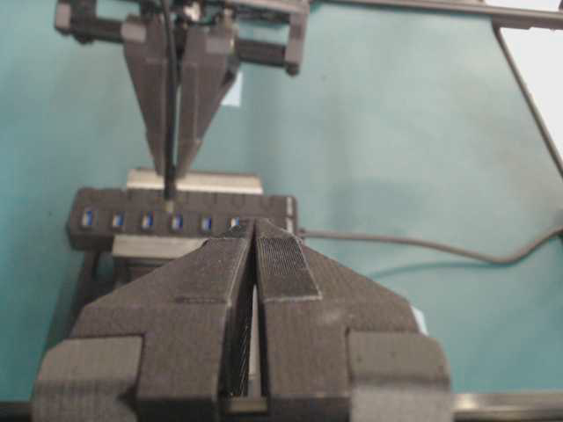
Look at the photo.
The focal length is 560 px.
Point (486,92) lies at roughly 606 millimetres from the camera.
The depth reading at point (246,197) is 407 millimetres.
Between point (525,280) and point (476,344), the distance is 80 millimetres.
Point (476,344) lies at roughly 404 millimetres from the camera.
